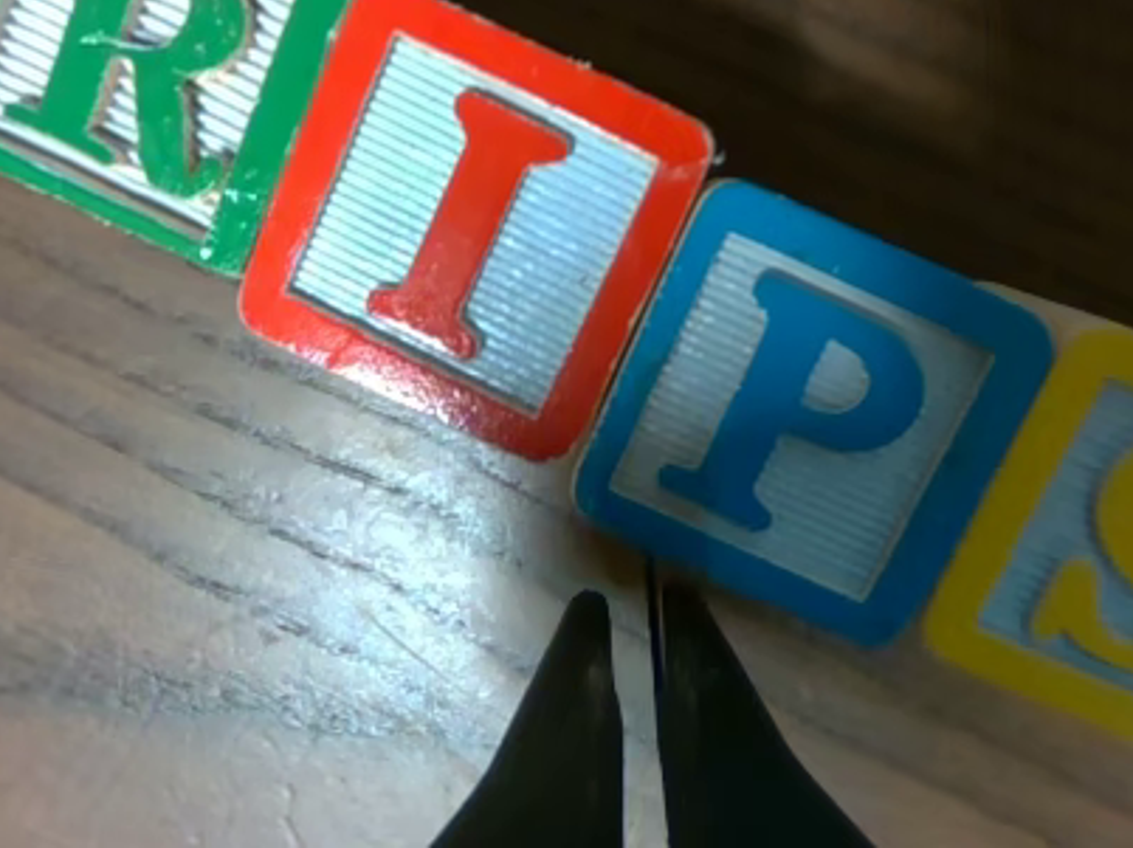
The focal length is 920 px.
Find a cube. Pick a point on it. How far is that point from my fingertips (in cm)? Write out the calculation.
Where the fingertips would meet: at (605, 672), depth ≈ 9.5 cm
Cube: at (827, 384), depth ≈ 7.1 cm
Ahead = object depth - fingertip depth = 7.1 - 9.5 = -2.4 cm
Right of the fingertips ≈ 1.7 cm
Down from the fingertips ≈ -3.1 cm
Straight-line distance = √(ahead² + right² + down²) = √((-2.4)² + 1.7² + (-3.1)²) = 4.3 cm
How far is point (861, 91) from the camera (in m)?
0.10
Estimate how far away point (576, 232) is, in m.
0.07
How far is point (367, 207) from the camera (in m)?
0.07
